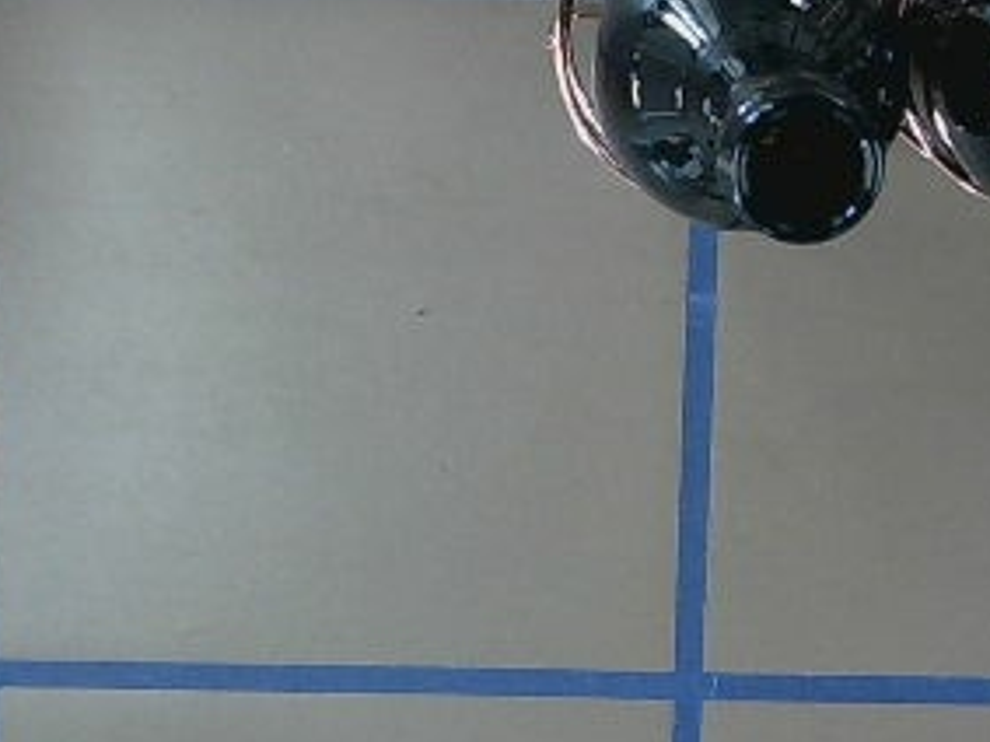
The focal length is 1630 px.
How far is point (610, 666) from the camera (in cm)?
55.9
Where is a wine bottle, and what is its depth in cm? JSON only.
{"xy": [750, 82], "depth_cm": 30.2}
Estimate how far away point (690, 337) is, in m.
0.540
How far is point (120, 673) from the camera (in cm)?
56.2
